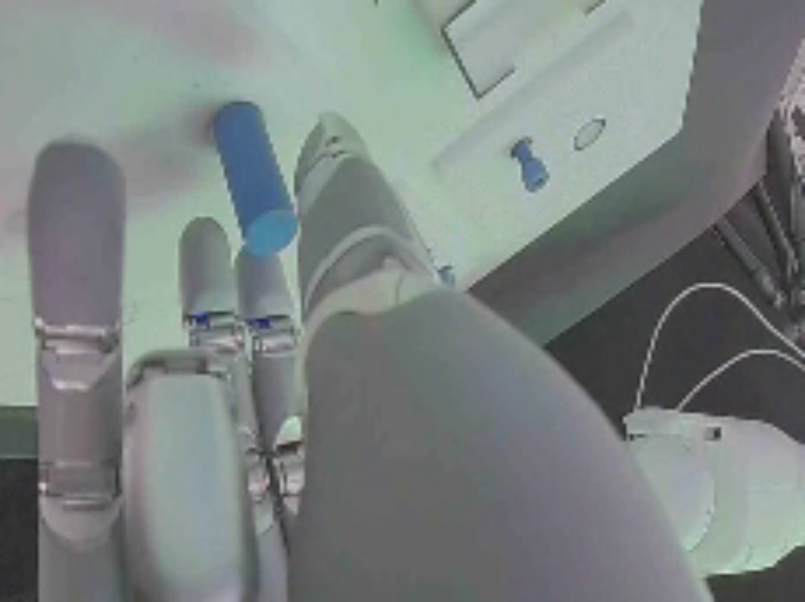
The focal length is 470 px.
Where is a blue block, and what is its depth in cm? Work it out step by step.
Location: (260, 201)
Edge pixels: (234, 102), (276, 250)
Apparent size = √((276 - 234)² + (250 - 102)²) = 154 px
True size ≈ 4.4 cm
Depth = focal length · true size / apparent size = 470 · 4.4 / 154 = 13.4 cm
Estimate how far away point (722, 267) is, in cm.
62.4
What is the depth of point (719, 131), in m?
0.335
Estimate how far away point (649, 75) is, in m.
0.226
